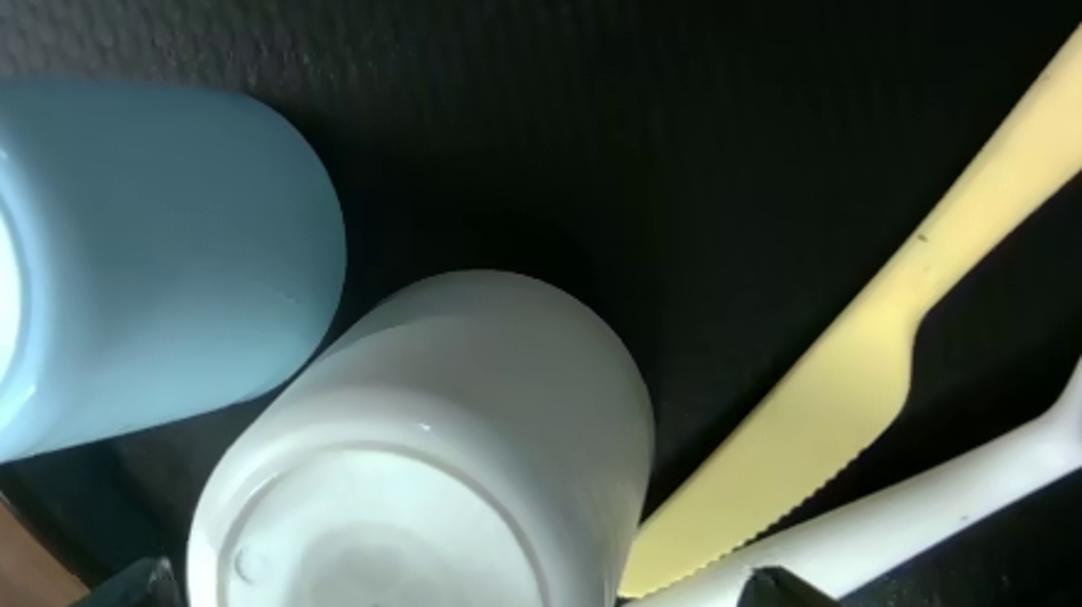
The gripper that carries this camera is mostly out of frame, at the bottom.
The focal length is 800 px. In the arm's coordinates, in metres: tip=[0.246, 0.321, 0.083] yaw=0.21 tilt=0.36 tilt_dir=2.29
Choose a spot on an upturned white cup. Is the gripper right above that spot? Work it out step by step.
Upturned white cup: pixel (414, 515)
Where the gripper would land: (469, 572)
Offset right in the picture ≈ -0.007 m
Offset up in the picture ≈ 0.007 m
Picture right, in the arm's axes = (cos(yaw), sin(yaw)) = (cos(0.21), sin(0.21)) = (0.978, 0.208)
Picture up, in the arm's axes = (-sin(yaw), cos(yaw)) = (-0.208, 0.978)
Move = offset right × picture right + offset up × picture up = -0.007 × (0.978, 0.208) + 0.007 × (-0.208, 0.978) = (-0.008, 0.005) m
New position = tip + move = (0.246, 0.321) + (-0.008, 0.005) = (0.238, 0.326) m
Distance to move = √((-0.008)² + 0.005²) = 0.009 m
Lined up (within 0.02 m)? 0.009 < 0.02, so yes
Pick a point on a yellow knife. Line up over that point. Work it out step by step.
Yellow knife: pixel (955, 265)
Where the gripper would land: (469, 572)
Offset right in the picture ≈ 0.087 m
Offset up in the picture ≈ 0.037 m
Picture right, in the arm's axes = (cos(yaw), sin(yaw)) = (cos(0.21), sin(0.21)) = (0.978, 0.208)
Picture up, in the arm's axes = (-sin(yaw), cos(yaw)) = (-0.208, 0.978)
Move = offset right × picture right + offset up × picture up = 0.087 × (0.978, 0.208) + 0.037 × (-0.208, 0.978) = (0.077, 0.054) m
New position = tip + move = (0.246, 0.321) + (0.077, 0.054) = (0.323, 0.375) m
Distance to move = √(0.077² + 0.054²) = 0.094 m
Lined up before the move (within 0.02 m)? 0.094 ≥ 0.02, so no
